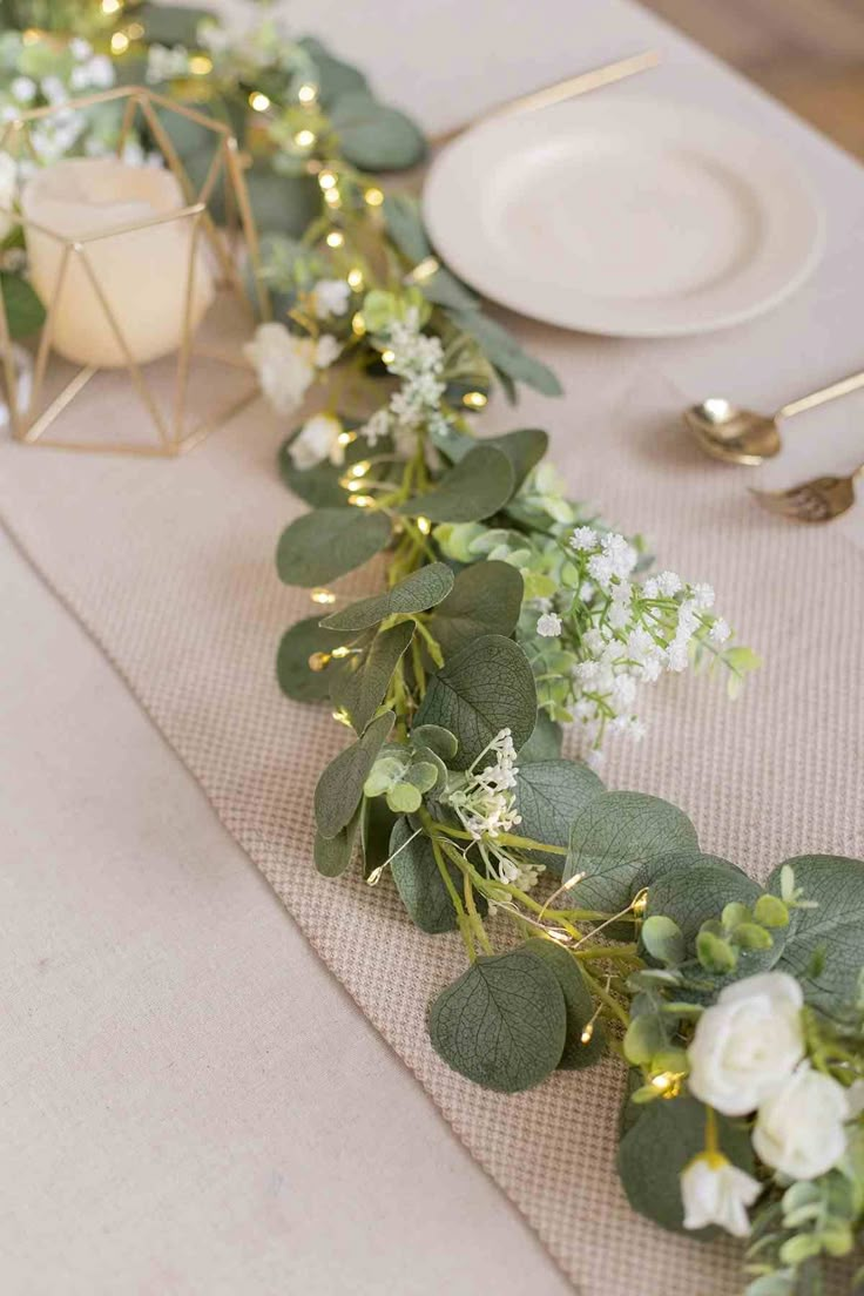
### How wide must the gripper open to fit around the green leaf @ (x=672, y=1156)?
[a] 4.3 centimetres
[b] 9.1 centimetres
a

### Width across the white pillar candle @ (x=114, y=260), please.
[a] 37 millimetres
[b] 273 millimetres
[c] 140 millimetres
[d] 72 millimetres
d

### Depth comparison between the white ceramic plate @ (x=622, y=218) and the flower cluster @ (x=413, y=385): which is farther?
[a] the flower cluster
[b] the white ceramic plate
b

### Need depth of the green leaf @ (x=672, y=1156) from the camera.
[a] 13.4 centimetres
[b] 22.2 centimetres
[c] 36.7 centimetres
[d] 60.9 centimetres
d

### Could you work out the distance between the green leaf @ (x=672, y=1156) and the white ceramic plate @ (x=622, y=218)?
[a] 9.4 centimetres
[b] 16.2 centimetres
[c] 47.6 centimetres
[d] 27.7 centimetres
c

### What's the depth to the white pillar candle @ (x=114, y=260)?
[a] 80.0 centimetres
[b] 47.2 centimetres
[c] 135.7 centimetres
a

